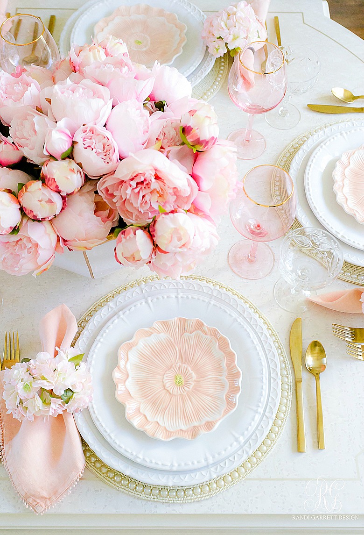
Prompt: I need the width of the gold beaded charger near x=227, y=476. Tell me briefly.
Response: I'd put it at 32.3 centimetres.

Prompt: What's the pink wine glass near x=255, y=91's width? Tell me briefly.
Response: roughly 9.9 centimetres

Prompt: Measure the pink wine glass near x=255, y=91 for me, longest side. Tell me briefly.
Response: I'd put the pink wine glass near x=255, y=91 at 20.9 centimetres.

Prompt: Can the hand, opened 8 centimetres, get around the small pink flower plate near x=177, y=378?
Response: Nope

